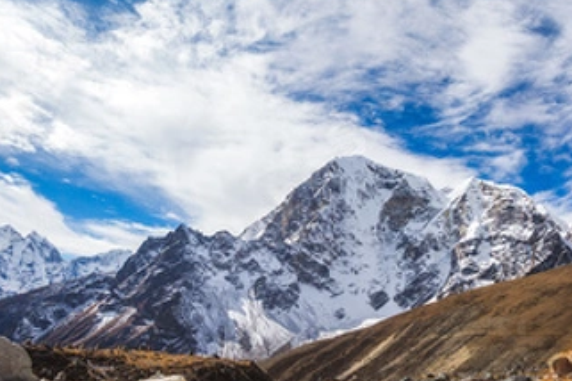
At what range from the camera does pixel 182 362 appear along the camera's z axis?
210 feet

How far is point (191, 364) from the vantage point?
64841 millimetres

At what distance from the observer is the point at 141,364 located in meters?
56.6

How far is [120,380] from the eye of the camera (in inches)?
1846

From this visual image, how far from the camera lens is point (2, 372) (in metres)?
34.2

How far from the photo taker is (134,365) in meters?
54.5

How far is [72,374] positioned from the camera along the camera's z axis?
156 feet
